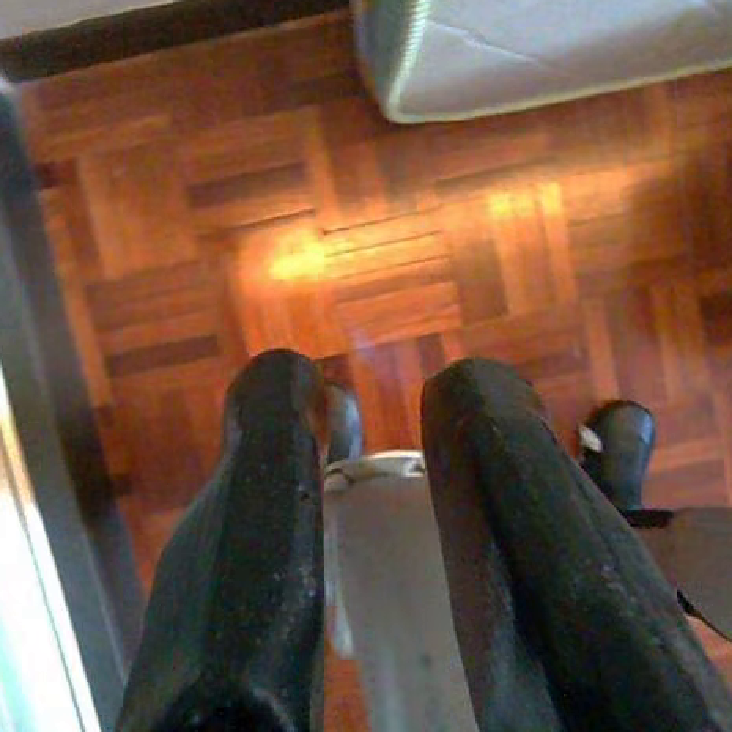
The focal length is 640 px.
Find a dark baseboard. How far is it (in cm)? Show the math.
Location: (151, 24)
Opposite edges: (160, 7), (170, 48)
Size in pixels = √((170 − 160)² + (48 − 7)²) = 42 px
Real size ≈ 4.2 cm
Distance = focal length × real size ÷ size in pixels = 640 × 4.2 ÷ 42 = 64.0 cm
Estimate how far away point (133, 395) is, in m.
0.68
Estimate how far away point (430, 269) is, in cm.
66.6
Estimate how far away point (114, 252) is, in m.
0.67
